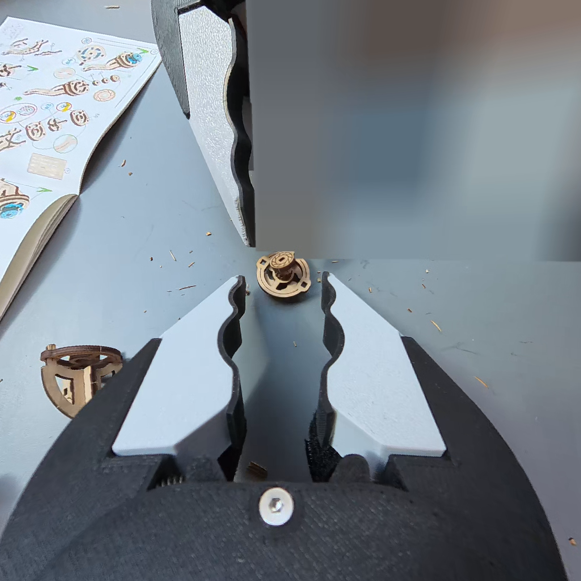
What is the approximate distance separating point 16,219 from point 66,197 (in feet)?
0.093

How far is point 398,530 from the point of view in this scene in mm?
46

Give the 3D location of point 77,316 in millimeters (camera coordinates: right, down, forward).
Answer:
(-115, 15, 155)

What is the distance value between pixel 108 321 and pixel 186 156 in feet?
0.395

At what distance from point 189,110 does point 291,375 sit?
136 millimetres

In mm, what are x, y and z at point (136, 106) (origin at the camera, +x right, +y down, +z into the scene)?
(-113, -133, 218)

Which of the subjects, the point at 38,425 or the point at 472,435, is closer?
the point at 472,435

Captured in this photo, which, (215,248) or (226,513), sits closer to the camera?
(226,513)

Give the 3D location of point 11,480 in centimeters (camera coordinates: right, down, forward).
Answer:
(-12.5, 8.6, 12.4)

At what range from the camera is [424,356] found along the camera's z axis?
0.282 ft

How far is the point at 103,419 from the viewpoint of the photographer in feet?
0.220

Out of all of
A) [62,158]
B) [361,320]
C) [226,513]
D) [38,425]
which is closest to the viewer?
[226,513]

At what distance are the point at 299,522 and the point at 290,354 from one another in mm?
105

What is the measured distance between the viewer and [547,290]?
0.171 metres

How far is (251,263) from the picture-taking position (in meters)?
0.171

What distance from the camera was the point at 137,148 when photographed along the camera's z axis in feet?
0.664

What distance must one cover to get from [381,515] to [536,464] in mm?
141

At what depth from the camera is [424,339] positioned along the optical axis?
0.515ft

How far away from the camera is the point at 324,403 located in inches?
2.85

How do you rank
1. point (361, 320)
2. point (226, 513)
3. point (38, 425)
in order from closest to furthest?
point (226, 513)
point (361, 320)
point (38, 425)

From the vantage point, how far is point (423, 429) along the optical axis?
65mm

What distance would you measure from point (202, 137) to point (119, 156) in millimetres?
97
